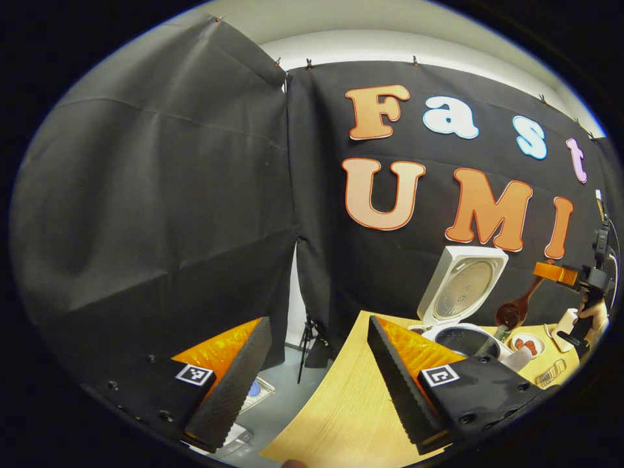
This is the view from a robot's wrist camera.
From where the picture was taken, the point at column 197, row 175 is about 43.3 centimetres away.
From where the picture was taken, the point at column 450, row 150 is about 58.2 centimetres away.
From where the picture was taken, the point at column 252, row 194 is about 63.9 centimetres away.
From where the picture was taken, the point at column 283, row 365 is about 115.6 centimetres away.
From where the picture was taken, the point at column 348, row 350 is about 53.7 centimetres away.
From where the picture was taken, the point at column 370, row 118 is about 70.1 centimetres away.
